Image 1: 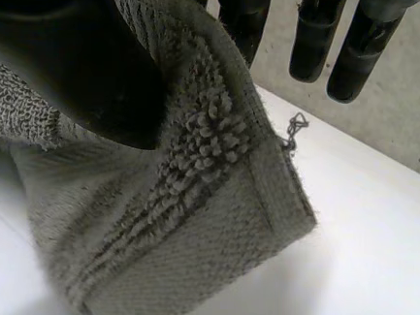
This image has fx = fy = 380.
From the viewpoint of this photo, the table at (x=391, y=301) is 336 millimeters away.
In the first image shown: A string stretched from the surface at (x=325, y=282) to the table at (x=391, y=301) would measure 65 millimeters.
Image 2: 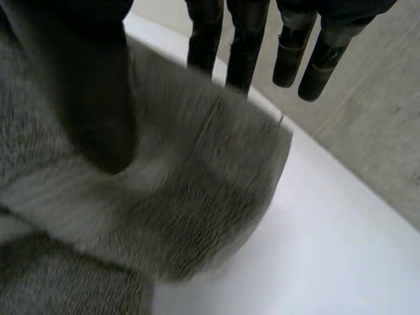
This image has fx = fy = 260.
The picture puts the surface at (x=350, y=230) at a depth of 391 millimeters.
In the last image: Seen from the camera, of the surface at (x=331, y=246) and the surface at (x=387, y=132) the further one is the surface at (x=387, y=132).
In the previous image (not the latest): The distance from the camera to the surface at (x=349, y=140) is 589 millimeters.
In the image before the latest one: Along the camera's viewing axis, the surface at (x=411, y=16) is 543 millimeters out.
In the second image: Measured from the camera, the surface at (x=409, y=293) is 346 millimeters away.
